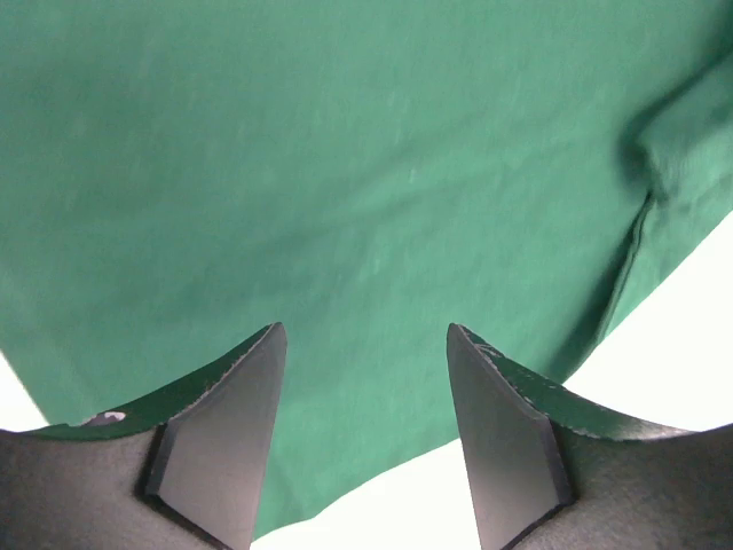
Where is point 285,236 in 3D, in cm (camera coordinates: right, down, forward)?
(-3.7, -2.0, 19.7)

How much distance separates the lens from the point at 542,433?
6.8cm

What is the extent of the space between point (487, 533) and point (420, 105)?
16.9 centimetres

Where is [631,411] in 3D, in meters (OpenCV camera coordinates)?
(0.172, 0.085, 0.293)

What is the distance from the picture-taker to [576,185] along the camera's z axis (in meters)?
0.236

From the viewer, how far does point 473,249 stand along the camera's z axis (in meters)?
0.227

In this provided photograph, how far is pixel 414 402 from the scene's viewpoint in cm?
23.9

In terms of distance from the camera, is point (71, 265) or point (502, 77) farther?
point (502, 77)

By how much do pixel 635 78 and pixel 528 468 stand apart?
0.235 metres

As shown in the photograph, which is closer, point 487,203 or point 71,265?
point 71,265

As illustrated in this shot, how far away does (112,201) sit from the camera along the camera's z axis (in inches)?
6.83

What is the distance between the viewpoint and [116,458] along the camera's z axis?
5.2 centimetres

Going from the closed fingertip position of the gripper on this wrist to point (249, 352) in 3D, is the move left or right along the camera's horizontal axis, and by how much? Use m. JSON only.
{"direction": "left", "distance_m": 0.029}

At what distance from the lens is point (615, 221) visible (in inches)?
9.85

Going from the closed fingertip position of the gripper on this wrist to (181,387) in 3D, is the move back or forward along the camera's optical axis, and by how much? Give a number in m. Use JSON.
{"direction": "back", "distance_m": 0.058}

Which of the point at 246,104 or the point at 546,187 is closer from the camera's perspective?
the point at 246,104

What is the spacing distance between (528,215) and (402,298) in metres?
0.079

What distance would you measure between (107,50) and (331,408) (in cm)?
17.7

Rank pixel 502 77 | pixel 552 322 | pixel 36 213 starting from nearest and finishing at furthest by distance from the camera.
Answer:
pixel 36 213 < pixel 502 77 < pixel 552 322

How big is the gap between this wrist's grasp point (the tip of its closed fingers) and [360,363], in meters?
0.078

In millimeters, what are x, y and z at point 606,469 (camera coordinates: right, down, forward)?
(27, 21, 50)

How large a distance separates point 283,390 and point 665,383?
25.2 centimetres

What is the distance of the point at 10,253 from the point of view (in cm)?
16.7

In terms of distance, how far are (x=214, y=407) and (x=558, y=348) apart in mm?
225

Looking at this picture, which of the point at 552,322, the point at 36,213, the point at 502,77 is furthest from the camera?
the point at 552,322

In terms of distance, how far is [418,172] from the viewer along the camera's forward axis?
0.208 m

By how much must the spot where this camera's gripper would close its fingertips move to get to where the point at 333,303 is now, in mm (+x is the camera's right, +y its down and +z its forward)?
(-15, -7, 62)
